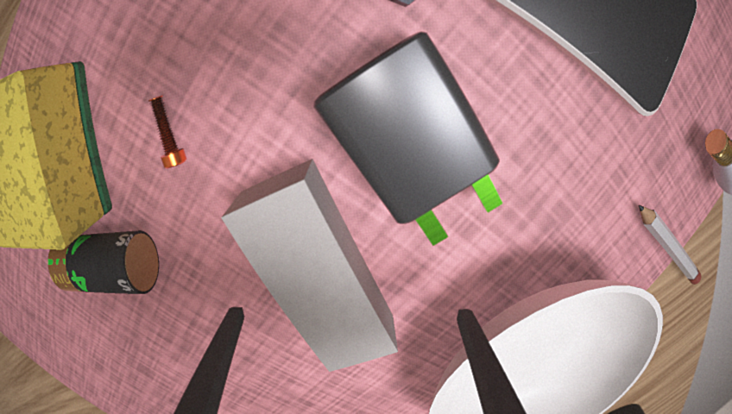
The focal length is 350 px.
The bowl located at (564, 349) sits 5 inches from the gripper's fingertips.
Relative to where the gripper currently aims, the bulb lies 7 inches to the right and 2 inches up.
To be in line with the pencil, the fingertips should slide 6 inches to the right.
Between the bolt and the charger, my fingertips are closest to the charger.
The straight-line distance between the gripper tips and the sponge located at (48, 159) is 5 inches.
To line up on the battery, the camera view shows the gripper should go up.
